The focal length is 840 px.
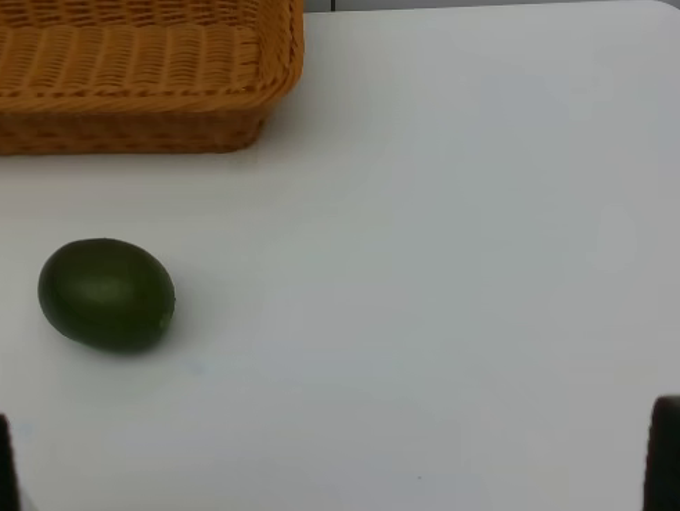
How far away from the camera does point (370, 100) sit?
1.980 feet

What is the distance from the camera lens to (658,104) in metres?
0.602

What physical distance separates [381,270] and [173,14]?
0.992 feet

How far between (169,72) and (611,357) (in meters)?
0.372

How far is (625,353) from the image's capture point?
18.21 inches

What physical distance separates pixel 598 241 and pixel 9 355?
0.346 m

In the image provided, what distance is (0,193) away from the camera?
1.760 feet

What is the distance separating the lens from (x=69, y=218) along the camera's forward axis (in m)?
0.523

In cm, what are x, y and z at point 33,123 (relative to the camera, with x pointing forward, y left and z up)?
(51.7, 19.0, 8.2)

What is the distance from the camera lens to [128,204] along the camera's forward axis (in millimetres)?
532

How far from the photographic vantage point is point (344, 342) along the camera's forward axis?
464 millimetres

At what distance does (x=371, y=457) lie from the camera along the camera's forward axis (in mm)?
419

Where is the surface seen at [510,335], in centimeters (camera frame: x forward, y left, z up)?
(46.9, -9.3, -4.4)

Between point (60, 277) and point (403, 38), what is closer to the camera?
point (60, 277)

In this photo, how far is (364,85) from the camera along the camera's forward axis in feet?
2.016

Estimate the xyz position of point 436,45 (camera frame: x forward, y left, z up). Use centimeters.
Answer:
(64.9, -7.4, 16.2)

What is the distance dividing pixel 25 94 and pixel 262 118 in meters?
0.144

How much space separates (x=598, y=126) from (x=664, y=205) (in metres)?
0.080

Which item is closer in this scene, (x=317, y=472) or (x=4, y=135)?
(x=317, y=472)

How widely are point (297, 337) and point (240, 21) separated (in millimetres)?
311

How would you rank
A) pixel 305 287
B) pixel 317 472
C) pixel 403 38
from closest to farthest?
pixel 317 472, pixel 305 287, pixel 403 38

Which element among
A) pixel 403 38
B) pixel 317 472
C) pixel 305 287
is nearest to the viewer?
pixel 317 472
